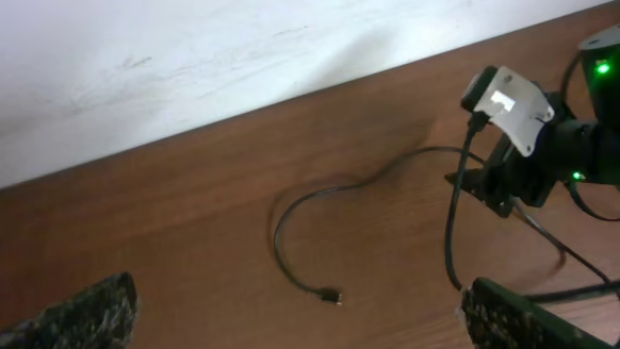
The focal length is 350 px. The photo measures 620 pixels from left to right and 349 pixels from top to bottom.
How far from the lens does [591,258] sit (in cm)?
44.7

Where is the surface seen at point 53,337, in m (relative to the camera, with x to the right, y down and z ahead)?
(-0.048, 0.030, 0.064)

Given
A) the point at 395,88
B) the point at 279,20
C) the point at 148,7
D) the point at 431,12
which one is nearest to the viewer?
the point at 148,7

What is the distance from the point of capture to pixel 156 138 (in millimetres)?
584

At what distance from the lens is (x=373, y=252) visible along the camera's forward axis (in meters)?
0.48

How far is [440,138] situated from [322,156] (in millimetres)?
183

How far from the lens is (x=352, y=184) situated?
51.9 cm

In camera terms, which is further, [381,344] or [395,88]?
[395,88]

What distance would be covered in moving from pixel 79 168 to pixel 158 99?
218mm

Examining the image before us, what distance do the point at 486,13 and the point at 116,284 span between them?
60.3cm

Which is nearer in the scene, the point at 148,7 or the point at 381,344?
the point at 148,7

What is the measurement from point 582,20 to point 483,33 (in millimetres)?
174

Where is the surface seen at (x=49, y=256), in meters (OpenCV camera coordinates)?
(-0.408, 0.129, 0.535)

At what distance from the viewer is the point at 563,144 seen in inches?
11.78

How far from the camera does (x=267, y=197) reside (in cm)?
52.8

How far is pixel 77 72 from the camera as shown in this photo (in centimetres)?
41.6

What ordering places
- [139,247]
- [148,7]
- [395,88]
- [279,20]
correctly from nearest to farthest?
[148,7] < [279,20] < [139,247] < [395,88]

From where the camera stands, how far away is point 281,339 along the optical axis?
0.46m

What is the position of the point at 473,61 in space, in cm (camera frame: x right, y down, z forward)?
(27.1, -18.8, 57.0)

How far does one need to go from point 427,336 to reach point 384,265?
101mm

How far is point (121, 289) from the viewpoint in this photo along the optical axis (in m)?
0.09

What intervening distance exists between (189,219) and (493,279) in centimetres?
43.9
